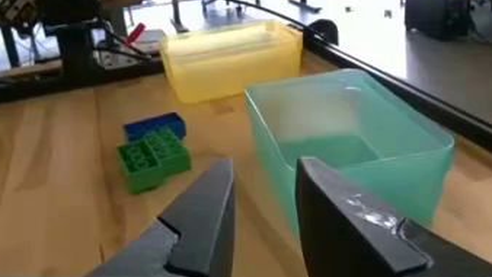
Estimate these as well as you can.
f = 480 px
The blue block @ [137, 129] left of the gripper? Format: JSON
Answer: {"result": true}
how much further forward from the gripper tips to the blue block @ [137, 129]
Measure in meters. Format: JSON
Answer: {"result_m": 0.389}
